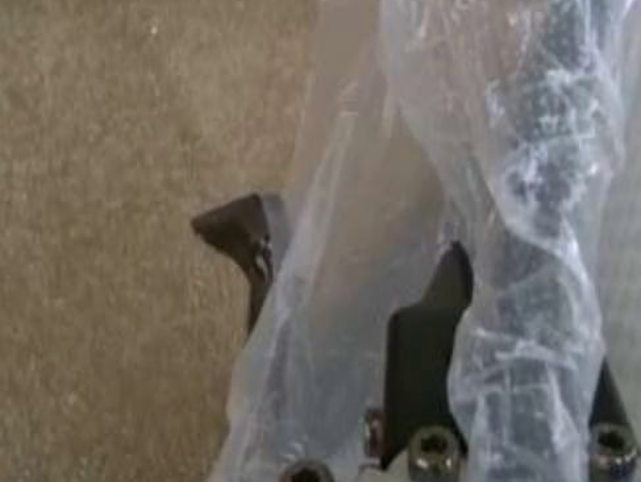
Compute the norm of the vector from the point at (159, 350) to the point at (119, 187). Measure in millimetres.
92 millimeters.
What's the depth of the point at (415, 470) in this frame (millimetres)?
96 millimeters.
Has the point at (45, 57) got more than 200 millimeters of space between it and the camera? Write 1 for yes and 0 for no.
1
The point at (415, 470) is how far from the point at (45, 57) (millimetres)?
440 millimeters.
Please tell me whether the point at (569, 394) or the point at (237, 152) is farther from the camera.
The point at (237, 152).
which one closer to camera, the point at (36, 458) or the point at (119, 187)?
The point at (36, 458).
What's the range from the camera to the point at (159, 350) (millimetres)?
402 millimeters.
